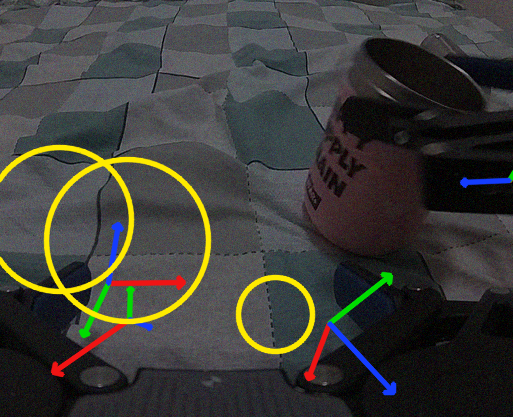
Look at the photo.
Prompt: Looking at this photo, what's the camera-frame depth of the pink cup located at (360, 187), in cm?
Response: around 18.7 centimetres

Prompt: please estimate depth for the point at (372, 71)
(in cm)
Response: around 16.5 centimetres

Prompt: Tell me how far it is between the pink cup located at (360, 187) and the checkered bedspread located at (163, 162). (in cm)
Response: around 14.1 centimetres

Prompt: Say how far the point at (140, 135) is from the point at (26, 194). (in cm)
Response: around 10.6 centimetres

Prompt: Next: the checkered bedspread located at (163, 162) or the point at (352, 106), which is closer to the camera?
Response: the point at (352, 106)

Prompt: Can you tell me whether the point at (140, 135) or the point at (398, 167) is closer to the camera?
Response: the point at (398, 167)

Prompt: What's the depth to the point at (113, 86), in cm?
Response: around 39.8 centimetres

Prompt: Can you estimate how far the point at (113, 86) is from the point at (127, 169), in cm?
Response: around 19.4 centimetres

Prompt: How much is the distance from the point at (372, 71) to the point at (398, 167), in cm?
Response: around 4.6 centimetres

